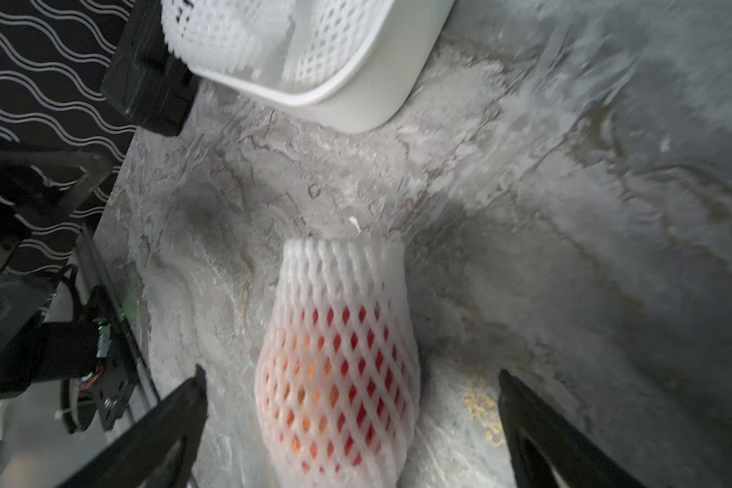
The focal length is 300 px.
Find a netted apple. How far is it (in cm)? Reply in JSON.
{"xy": [338, 367], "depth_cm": 12.4}
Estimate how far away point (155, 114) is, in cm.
37.9
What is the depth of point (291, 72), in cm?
21.2
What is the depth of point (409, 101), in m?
0.206
